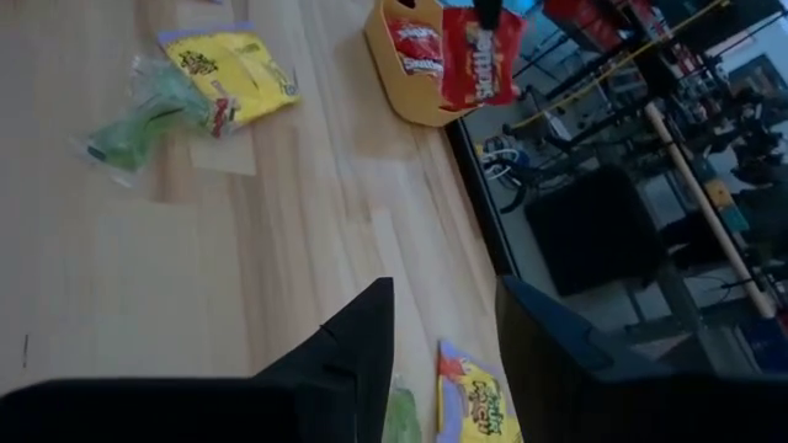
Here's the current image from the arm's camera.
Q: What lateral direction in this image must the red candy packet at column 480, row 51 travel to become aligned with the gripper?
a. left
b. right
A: a
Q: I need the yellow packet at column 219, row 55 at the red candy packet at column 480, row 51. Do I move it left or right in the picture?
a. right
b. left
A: a
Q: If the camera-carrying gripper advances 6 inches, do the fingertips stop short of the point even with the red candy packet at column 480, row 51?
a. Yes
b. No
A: a
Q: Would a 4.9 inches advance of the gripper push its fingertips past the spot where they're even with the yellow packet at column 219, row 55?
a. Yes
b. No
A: b
